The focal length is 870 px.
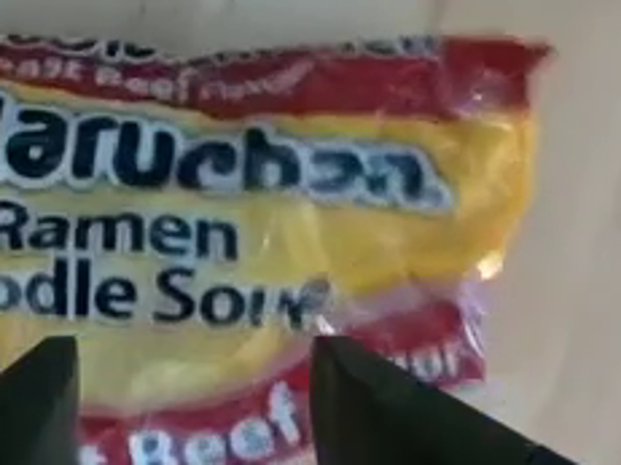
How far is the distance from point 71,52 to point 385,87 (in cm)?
5.1

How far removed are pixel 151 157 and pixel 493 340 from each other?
8.7 centimetres

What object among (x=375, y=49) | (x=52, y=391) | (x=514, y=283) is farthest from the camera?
(x=514, y=283)

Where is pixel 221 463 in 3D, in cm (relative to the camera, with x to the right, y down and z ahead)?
(-1.4, 3.7, 13.8)

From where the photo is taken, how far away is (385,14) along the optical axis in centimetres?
17.0

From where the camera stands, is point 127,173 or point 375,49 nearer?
point 127,173

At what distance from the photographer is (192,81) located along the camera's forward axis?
13.7 centimetres

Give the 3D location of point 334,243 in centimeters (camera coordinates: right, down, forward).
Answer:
(0.3, 0.2, 14.0)

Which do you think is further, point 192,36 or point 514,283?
point 514,283

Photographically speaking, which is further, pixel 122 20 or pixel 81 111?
pixel 122 20

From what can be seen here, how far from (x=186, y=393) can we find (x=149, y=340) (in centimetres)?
1.0

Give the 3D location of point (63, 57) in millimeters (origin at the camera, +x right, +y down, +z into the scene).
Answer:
(-38, -27, 132)

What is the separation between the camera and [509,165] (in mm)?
152

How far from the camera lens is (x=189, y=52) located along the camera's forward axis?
16.3 centimetres

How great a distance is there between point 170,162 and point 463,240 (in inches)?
1.94

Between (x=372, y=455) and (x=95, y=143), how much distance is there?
0.208 ft

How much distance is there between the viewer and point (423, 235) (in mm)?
145

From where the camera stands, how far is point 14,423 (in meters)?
0.077

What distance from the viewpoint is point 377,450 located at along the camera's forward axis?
93mm

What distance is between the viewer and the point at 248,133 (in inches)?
5.34

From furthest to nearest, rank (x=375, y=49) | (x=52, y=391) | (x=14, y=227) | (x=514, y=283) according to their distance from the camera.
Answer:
(x=514, y=283) → (x=375, y=49) → (x=14, y=227) → (x=52, y=391)

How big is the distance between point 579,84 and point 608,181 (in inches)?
0.79

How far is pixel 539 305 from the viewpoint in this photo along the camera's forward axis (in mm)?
186
